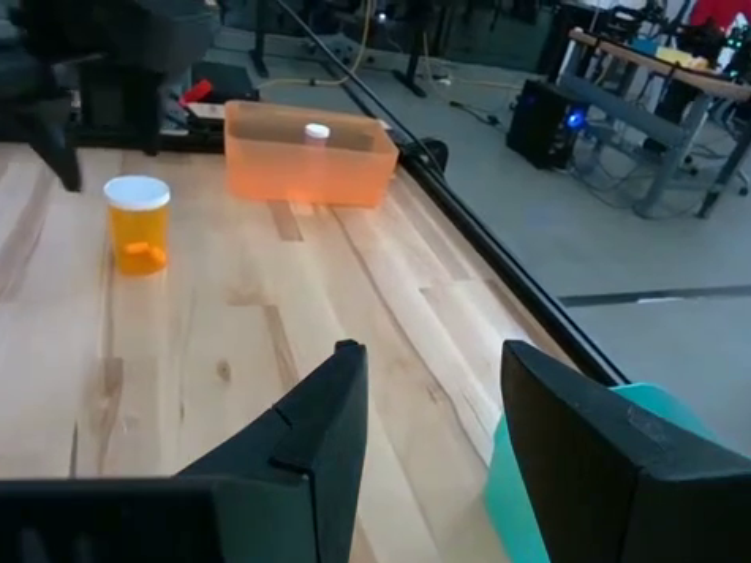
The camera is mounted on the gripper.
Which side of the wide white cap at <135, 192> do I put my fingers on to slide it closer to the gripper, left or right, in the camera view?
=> left
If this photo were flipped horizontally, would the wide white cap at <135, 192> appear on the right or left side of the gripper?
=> right
